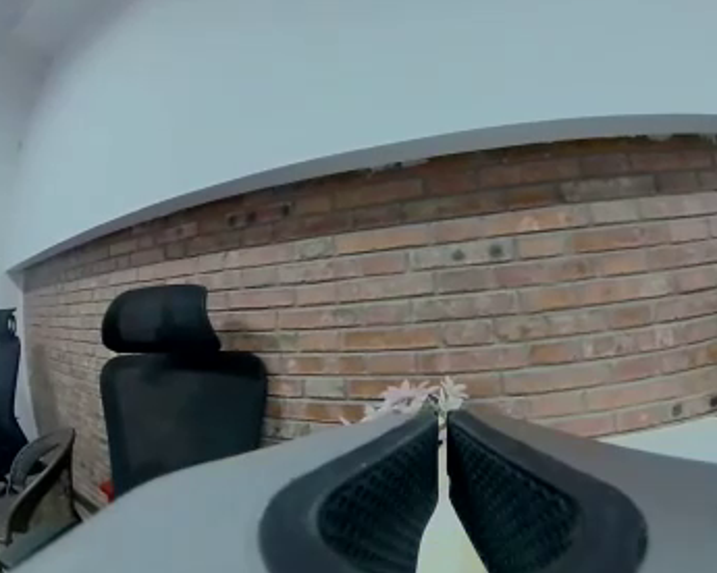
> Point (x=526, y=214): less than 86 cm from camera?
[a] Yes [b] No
a
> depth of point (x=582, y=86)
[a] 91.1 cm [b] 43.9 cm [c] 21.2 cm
b
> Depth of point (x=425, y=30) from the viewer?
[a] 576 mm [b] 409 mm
a
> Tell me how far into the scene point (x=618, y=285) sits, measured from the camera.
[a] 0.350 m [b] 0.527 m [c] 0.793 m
b
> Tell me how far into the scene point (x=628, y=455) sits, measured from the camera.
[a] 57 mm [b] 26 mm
a
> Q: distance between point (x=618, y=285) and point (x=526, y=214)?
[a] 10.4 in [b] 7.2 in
a
